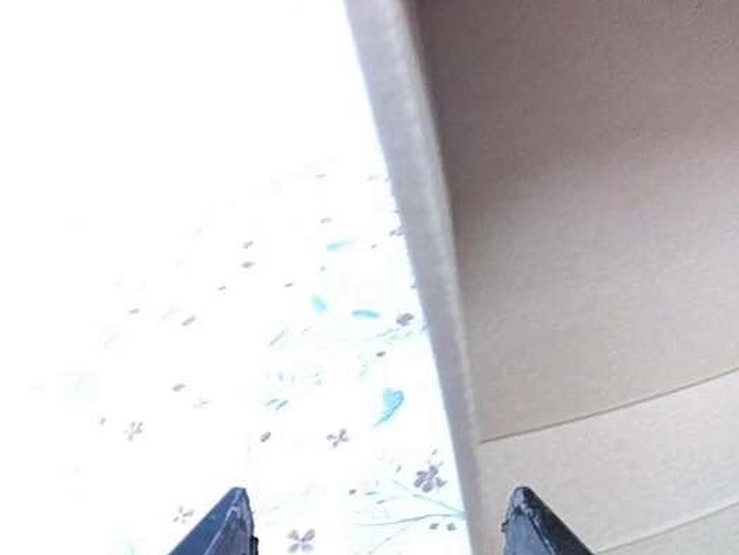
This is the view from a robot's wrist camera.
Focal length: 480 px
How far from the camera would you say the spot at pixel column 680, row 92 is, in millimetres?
Looks like 104 mm.

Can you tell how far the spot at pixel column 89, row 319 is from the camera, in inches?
Close to 15.1 in.

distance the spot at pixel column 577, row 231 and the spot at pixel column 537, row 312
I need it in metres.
Around 0.031 m, point to point.

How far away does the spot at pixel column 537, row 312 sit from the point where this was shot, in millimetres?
It's 148 mm away.

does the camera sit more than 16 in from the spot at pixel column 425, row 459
no

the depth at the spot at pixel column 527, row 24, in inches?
It's about 3.8 in away.

